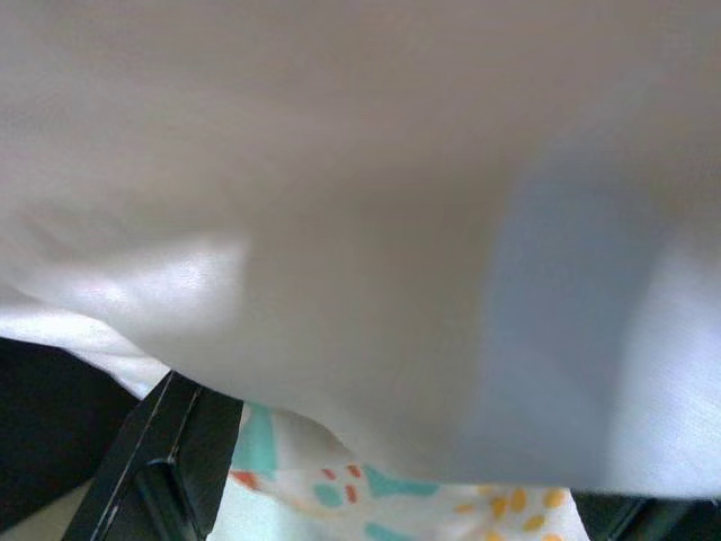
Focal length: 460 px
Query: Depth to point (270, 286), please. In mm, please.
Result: 70 mm
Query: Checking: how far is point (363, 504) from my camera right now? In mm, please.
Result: 114 mm
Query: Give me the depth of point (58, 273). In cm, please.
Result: 7.6 cm
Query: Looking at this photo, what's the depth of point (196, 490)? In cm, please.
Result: 7.5 cm
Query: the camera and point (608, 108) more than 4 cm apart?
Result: Yes
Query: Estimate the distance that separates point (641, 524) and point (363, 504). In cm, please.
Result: 6.9 cm
